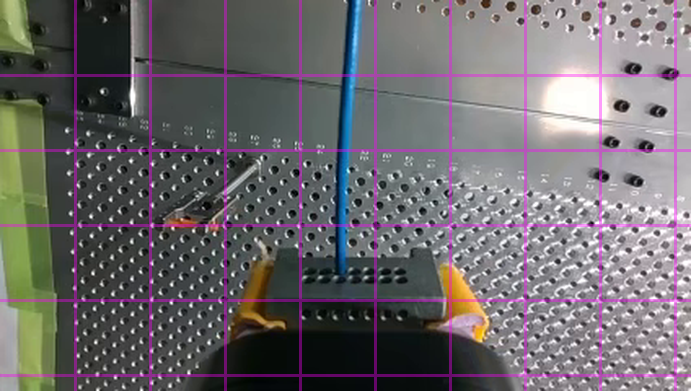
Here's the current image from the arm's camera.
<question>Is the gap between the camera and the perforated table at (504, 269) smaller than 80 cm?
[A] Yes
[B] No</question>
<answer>A</answer>
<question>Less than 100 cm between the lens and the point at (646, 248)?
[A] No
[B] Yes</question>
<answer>B</answer>
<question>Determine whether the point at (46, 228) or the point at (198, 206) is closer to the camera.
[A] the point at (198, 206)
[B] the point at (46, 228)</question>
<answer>A</answer>
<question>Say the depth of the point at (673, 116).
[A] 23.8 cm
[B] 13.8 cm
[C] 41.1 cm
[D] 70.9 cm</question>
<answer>C</answer>
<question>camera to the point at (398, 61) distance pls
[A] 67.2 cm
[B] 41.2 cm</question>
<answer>B</answer>
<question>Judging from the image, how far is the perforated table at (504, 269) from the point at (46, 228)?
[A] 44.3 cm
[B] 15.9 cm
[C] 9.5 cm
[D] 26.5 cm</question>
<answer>A</answer>
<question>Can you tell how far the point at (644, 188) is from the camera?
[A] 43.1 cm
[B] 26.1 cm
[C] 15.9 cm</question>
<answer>A</answer>
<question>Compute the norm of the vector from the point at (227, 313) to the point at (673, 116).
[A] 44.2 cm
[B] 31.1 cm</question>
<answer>A</answer>
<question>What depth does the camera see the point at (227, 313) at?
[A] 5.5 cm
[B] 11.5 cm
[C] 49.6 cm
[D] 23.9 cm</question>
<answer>C</answer>
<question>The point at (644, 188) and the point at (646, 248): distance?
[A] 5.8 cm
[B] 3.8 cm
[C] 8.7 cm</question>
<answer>A</answer>
